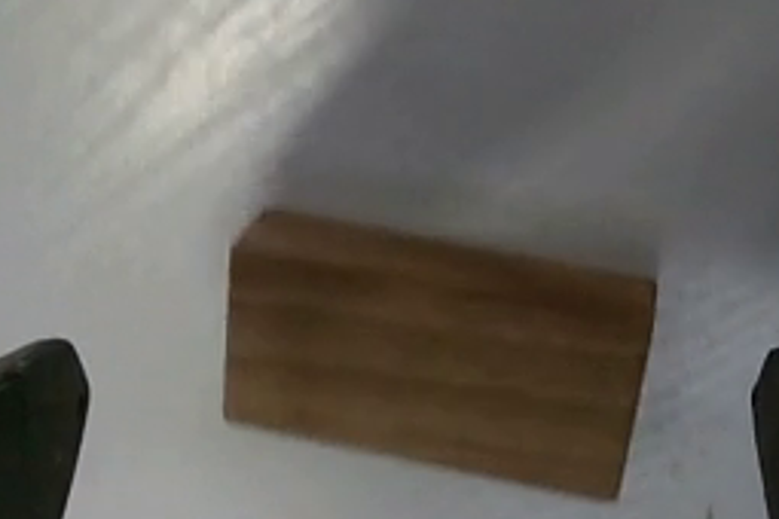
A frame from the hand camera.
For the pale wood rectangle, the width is 3 cm.
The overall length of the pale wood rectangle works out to 6 cm.
